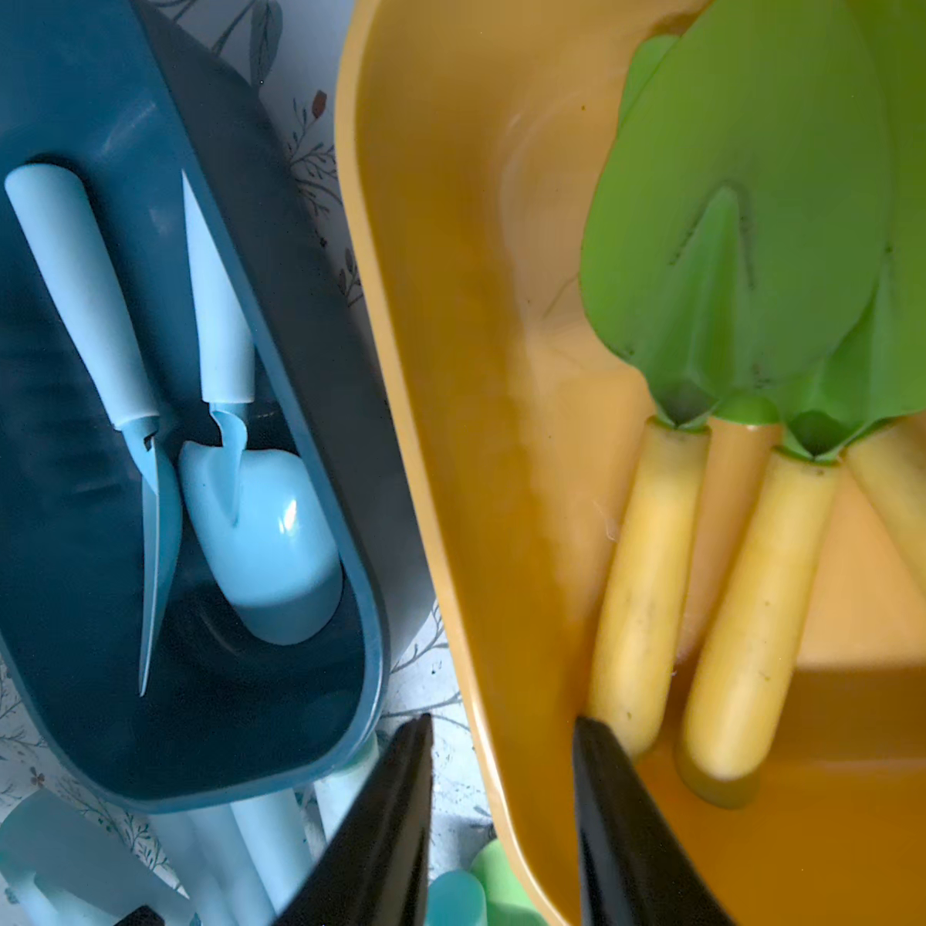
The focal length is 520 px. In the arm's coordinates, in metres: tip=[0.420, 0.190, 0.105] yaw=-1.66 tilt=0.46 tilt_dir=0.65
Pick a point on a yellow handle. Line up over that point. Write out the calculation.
Yellow handle: at (640, 599)
Going straight down, the gripper lands at: (592, 579)
Error right in the image ≈ 0.019 m
Error up in the image ≈ 0.006 m (measured parallel to the ground, though from here the point appears below the landing spot)
Image right, in the arm's axes = (cos(yaw), sin(yaw)) = (cos(-1.66), sin(-1.66)) = (-0.089, -0.996)
Image up, in the arm's axes = (-sin(yaw), cos(yaw)) = (0.996, -0.089)
Move = error right * image right + error up * image up = 0.019 * (-0.089, -0.996) + 0.006 * (0.996, -0.089) = (0.004, -0.019) m
New position = tip + move = (0.420, 0.190) + (0.004, -0.019) = (0.424, 0.171) m
Length of the move = sqrt(0.004^2 + (-0.019)^2) = 0.019 m
Lined up to begin with (within 0.02 m)? 0.019 < 0.02, so yes
